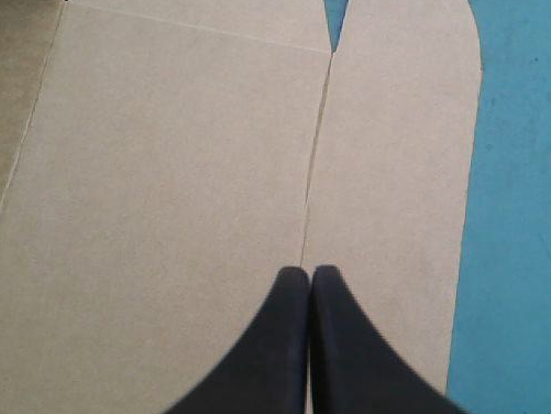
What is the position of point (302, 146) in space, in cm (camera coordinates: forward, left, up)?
(35.4, -1.8, 3.9)

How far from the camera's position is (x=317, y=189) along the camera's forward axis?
34.9cm

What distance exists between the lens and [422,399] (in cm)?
7.2

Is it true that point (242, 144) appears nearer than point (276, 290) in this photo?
No

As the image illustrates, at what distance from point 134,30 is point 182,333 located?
0.203m

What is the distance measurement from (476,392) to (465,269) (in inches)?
2.79

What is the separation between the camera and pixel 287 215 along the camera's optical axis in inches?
13.66

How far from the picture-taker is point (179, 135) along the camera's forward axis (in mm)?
358

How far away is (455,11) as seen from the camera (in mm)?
366

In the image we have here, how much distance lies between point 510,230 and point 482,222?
0.018 meters

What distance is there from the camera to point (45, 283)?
1.125 feet

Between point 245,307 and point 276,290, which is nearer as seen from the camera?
point 276,290

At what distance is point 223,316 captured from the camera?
0.338 metres

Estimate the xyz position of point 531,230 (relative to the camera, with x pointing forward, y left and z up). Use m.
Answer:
(0.341, -0.162, -0.015)

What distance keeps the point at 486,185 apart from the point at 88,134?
0.260 meters

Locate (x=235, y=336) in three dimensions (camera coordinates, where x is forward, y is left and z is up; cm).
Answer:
(33.6, 2.3, -7.7)

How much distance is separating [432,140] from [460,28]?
8.4 cm

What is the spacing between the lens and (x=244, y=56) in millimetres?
366

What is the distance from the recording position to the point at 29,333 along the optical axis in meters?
0.339
